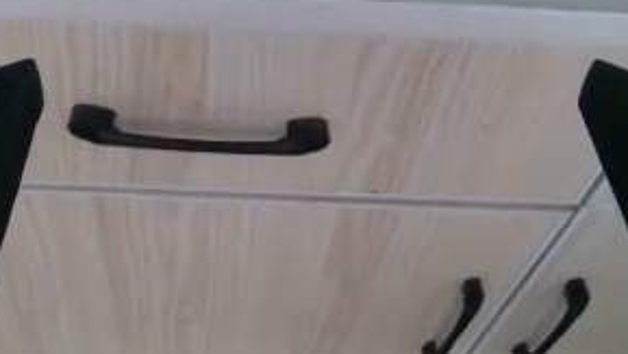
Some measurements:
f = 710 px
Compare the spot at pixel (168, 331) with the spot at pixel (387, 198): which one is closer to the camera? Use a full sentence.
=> Of the spot at pixel (168, 331) and the spot at pixel (387, 198), the shallower in depth is the spot at pixel (387, 198).
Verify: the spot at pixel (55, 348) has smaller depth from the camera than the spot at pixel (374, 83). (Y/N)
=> N.
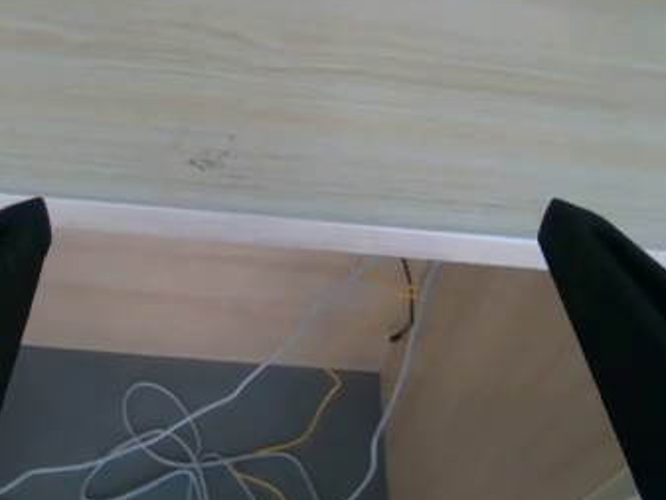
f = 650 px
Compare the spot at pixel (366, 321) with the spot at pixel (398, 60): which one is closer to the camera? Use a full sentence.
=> Of the spot at pixel (366, 321) and the spot at pixel (398, 60), the shallower in depth is the spot at pixel (398, 60).
